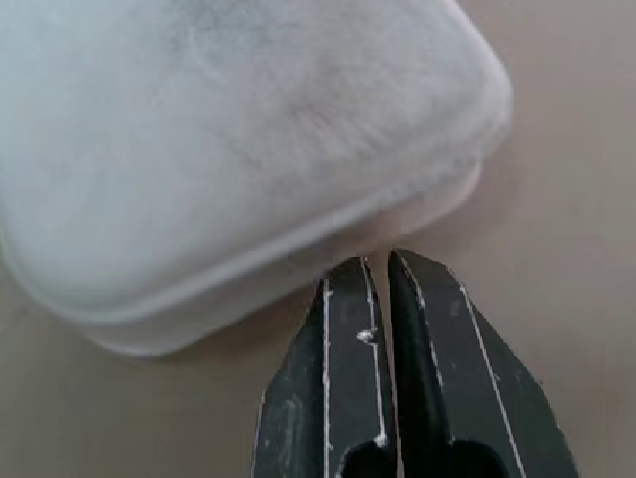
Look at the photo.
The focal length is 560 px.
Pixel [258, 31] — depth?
Approximately 9.6 centimeters.

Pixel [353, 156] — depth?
Approximately 8.8 centimeters.

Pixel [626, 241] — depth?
Approximately 11.5 centimeters.

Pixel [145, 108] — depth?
Approximately 9.0 centimeters.

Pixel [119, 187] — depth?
Approximately 8.4 centimeters.

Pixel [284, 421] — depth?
Approximately 6.3 centimeters.

